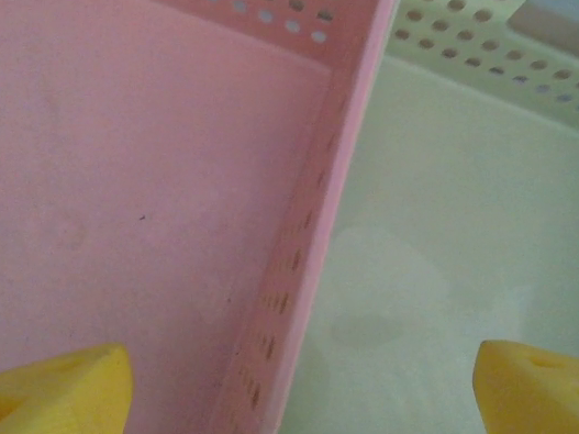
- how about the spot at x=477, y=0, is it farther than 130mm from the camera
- yep
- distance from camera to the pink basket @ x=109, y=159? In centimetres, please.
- approximately 22cm
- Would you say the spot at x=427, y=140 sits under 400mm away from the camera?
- yep
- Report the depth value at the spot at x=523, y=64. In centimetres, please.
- approximately 23cm
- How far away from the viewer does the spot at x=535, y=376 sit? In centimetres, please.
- approximately 7cm
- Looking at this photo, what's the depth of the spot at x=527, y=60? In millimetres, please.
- approximately 223mm
